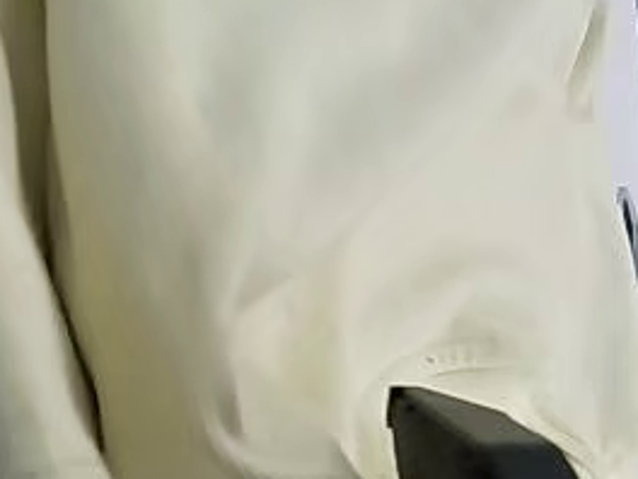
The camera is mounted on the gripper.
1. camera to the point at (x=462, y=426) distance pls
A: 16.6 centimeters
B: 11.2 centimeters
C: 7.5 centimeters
C: 7.5 centimeters
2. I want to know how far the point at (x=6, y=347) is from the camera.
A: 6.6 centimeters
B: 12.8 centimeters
A: 6.6 centimeters
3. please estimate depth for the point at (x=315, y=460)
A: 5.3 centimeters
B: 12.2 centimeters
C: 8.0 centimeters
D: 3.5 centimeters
C: 8.0 centimeters
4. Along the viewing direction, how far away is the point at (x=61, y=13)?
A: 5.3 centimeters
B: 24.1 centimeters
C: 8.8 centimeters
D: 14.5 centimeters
C: 8.8 centimeters
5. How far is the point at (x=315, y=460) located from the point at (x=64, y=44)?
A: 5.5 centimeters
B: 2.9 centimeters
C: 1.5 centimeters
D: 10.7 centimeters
A: 5.5 centimeters
